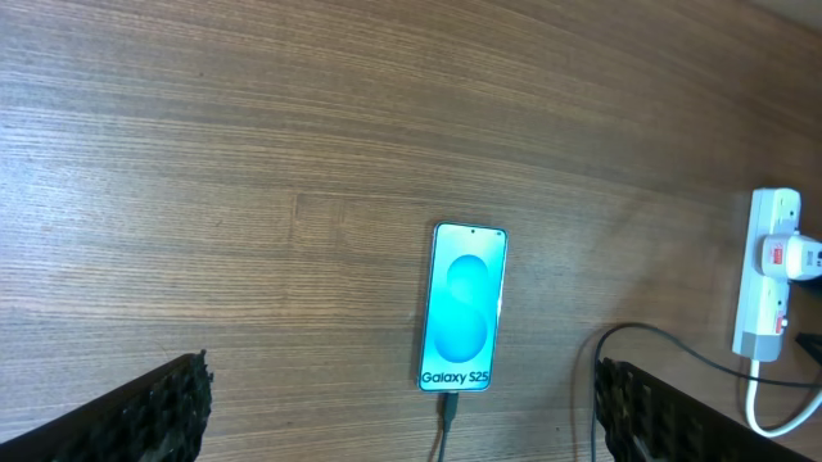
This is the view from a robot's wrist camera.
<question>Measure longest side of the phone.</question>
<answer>5.7 in</answer>
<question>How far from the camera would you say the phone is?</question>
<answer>14.3 in</answer>
